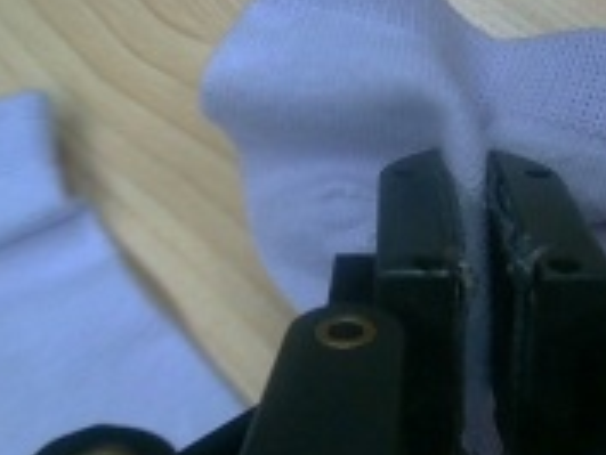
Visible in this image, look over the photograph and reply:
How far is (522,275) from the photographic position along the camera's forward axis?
0.076 meters

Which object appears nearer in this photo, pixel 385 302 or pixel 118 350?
pixel 385 302

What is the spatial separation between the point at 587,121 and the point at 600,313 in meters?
0.042

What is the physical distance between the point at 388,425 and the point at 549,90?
6.6 cm

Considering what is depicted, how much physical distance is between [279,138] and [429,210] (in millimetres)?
34

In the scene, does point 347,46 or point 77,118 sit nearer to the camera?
point 347,46

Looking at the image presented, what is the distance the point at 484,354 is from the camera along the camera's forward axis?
0.087 m

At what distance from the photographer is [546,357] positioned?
0.074 m

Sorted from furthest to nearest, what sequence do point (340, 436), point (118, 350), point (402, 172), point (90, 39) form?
point (90, 39)
point (118, 350)
point (402, 172)
point (340, 436)

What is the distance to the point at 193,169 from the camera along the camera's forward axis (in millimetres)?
160

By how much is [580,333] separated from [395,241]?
0.022 meters

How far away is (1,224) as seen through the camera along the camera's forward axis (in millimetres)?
156

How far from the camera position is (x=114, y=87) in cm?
17.0

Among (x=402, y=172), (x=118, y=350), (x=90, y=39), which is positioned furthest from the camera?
(x=90, y=39)

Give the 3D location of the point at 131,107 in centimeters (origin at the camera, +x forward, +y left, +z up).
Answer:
(16.7, 3.7, 2.6)

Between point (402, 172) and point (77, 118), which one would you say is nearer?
point (402, 172)

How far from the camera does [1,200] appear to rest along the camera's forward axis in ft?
0.516

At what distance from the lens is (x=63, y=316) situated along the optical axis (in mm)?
154

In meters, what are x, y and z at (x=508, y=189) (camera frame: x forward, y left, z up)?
(0.090, -0.026, 0.005)

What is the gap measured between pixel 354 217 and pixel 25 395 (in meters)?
0.077

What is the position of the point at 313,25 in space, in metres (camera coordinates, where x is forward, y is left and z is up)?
(0.108, -0.002, 0.030)

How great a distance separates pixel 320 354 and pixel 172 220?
94mm

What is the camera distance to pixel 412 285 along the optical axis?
2.97 inches
